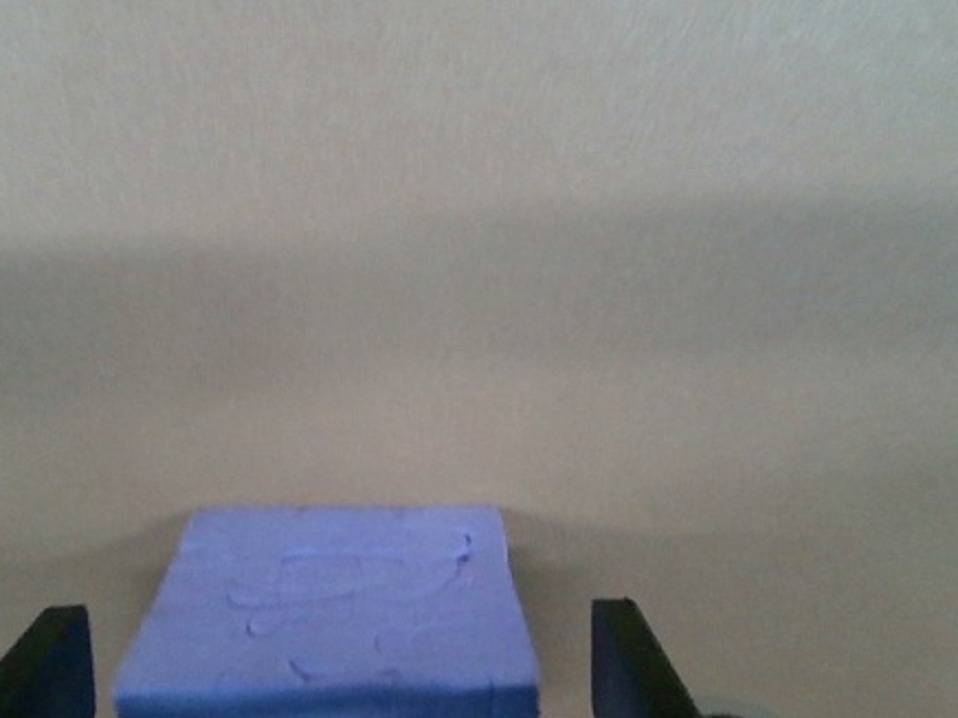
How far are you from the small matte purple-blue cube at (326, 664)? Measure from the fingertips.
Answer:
I'd put it at 1.7 in.
